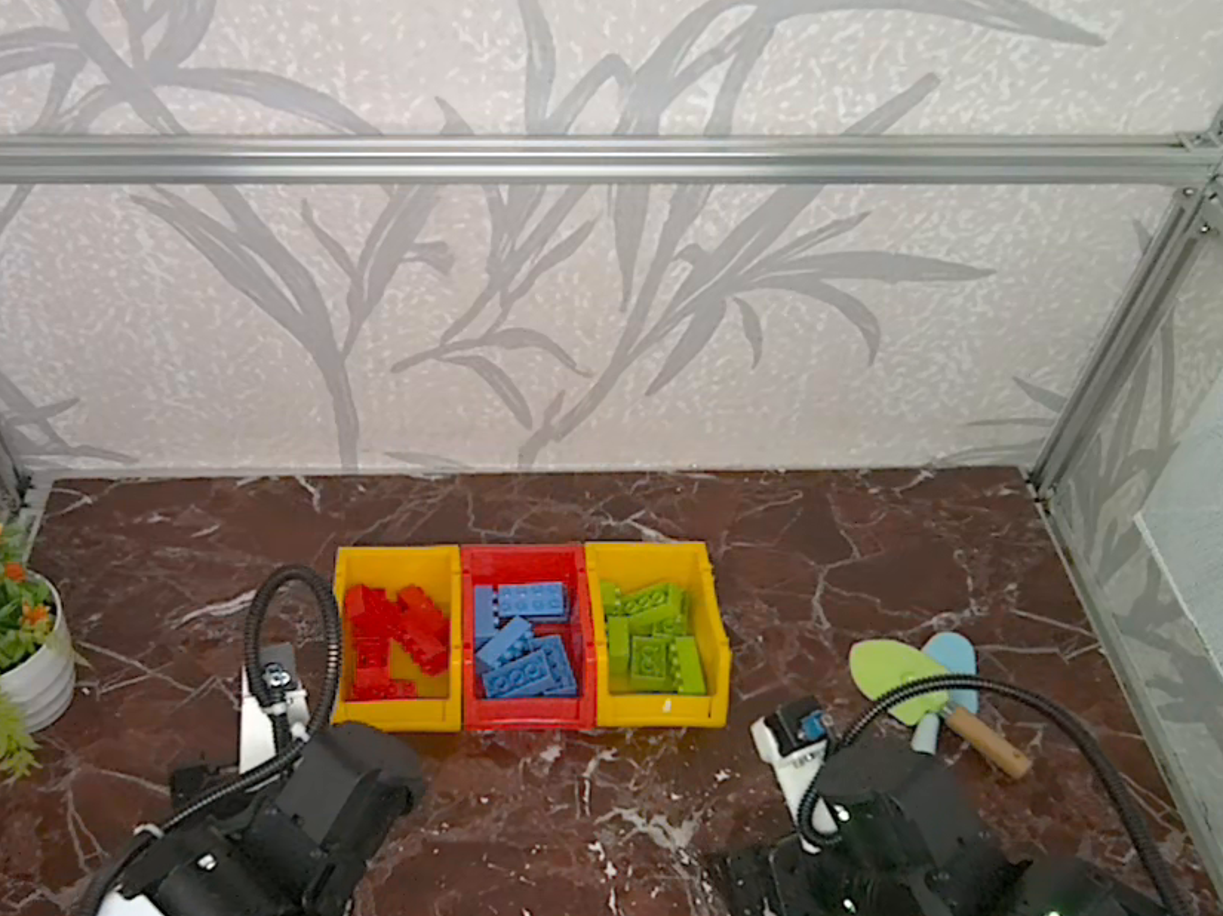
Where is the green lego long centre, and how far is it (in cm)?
(639, 658), 104.4 cm
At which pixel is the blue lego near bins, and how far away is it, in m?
(513, 599), 1.078 m
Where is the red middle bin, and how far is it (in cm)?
(488, 566), 111.2 cm
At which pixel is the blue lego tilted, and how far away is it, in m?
(519, 661), 1.036 m
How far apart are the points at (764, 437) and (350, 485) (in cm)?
47.2
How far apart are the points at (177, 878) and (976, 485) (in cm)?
101.2
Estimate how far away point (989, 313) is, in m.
1.120
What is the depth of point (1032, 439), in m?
1.241
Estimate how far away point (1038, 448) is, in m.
1.244
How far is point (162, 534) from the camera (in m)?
1.186
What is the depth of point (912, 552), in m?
1.171
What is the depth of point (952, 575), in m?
1.153
